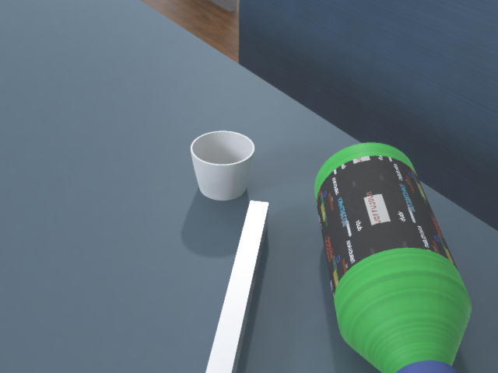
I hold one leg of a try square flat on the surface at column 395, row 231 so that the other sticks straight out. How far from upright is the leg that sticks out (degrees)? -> ~6 degrees
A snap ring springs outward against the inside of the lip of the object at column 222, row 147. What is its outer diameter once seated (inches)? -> ~1.7 inches
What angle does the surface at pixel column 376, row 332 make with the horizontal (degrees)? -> ~66 degrees
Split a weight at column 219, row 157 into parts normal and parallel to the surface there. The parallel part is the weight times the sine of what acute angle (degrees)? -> ~80 degrees
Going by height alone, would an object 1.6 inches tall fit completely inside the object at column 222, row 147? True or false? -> False
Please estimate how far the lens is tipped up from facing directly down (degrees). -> ~54 degrees
